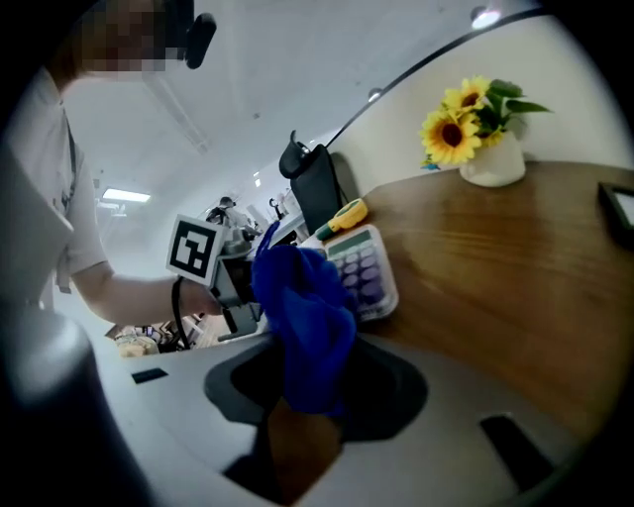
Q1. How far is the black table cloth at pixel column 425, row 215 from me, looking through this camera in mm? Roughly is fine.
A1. Black table cloth not visible.

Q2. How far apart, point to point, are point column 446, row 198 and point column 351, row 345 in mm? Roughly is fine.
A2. 284

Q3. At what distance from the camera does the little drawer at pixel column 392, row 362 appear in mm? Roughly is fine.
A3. Not in view.

